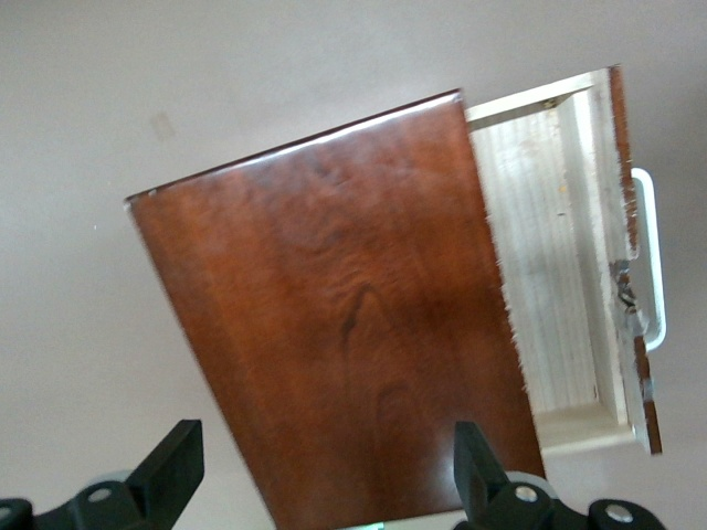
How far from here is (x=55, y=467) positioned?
69.0 centimetres

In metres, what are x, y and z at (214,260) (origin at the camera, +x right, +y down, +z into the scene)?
(-0.109, -0.008, 0.328)

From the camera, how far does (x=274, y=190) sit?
30.8cm

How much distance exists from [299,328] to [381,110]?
0.274 metres

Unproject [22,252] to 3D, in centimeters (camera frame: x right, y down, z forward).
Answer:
(-45.5, -2.4, 57.7)

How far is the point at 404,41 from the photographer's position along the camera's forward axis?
17.93 inches

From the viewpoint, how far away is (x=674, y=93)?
446 mm

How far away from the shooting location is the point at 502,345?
32.8 centimetres

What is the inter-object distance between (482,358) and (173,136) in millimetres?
429

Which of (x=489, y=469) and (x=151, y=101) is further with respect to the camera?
(x=151, y=101)

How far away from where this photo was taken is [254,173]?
306 mm

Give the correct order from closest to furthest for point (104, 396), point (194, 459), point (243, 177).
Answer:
1. point (194, 459)
2. point (243, 177)
3. point (104, 396)

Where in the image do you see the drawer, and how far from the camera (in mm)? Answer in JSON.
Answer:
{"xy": [558, 266], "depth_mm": 394}

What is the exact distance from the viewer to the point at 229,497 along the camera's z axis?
0.678 metres

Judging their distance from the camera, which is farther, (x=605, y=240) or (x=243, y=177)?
(x=605, y=240)

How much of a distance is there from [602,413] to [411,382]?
21.2 cm

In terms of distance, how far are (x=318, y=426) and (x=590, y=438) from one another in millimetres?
248

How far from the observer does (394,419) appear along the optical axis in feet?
1.172
